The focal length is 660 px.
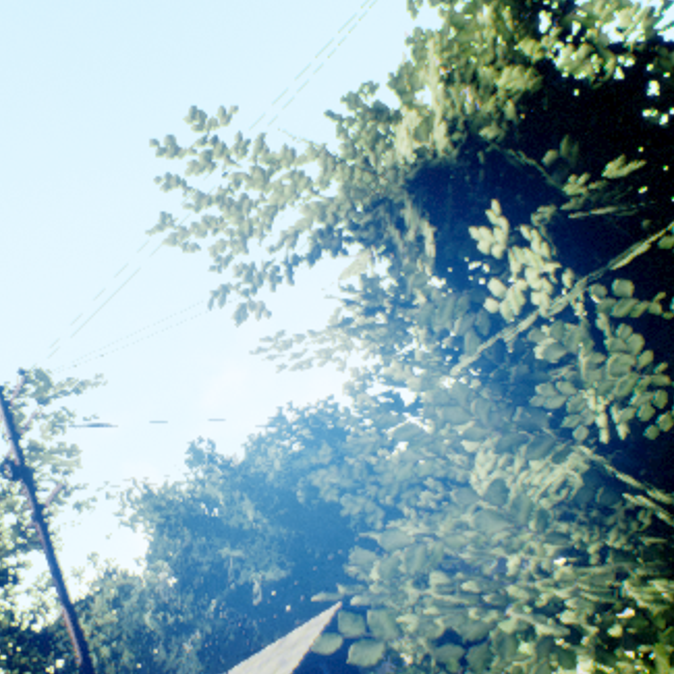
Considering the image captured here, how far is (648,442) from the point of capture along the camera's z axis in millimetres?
2447

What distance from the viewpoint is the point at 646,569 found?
89.7 inches

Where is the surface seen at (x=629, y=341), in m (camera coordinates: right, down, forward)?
(0.61, 0.02, 1.58)

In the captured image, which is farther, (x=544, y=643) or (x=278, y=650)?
(x=278, y=650)

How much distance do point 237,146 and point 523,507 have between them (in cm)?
172

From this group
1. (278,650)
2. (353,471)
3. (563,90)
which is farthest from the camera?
(278,650)

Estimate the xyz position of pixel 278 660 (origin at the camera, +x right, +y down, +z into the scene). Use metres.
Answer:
(-2.96, 16.15, 31.93)

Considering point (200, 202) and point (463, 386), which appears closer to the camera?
point (463, 386)

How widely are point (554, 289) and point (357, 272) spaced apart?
1121mm

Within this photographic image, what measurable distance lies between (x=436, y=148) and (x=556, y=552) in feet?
5.93

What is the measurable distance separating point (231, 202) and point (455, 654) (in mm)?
2289

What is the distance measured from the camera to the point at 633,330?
2787mm

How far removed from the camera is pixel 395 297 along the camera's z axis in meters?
3.34

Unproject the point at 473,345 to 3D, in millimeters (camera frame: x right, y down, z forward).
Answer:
(483, 41, 2629)

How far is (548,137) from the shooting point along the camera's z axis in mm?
2907

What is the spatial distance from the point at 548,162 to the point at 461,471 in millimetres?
1438

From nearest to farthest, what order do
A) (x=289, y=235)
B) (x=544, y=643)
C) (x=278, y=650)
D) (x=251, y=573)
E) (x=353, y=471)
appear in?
(x=544, y=643) < (x=289, y=235) < (x=353, y=471) < (x=278, y=650) < (x=251, y=573)

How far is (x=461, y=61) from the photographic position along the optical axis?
113 inches

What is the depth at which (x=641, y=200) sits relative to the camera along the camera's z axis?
3.26 metres

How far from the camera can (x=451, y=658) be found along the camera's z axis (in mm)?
2186

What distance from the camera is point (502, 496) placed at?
2.32 m

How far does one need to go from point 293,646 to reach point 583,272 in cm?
3389
